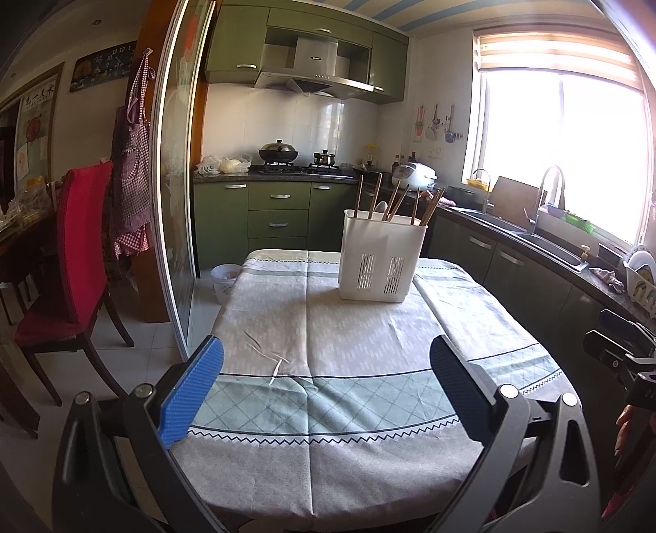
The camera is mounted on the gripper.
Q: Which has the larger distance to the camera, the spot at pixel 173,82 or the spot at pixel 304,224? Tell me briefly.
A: It's the spot at pixel 304,224.
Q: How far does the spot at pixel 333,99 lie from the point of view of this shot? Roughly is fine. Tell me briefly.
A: That's 2.1 metres.
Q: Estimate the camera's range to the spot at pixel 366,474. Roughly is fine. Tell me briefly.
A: Around 0.2 metres.
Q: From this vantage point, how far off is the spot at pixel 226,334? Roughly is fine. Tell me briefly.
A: It's 0.3 metres away.
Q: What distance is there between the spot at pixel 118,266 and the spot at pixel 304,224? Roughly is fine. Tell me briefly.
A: roughly 1.6 metres
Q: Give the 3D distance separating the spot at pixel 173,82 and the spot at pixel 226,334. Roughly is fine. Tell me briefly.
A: About 1.1 metres apart.
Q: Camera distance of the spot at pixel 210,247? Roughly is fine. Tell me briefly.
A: Roughly 1.8 metres.
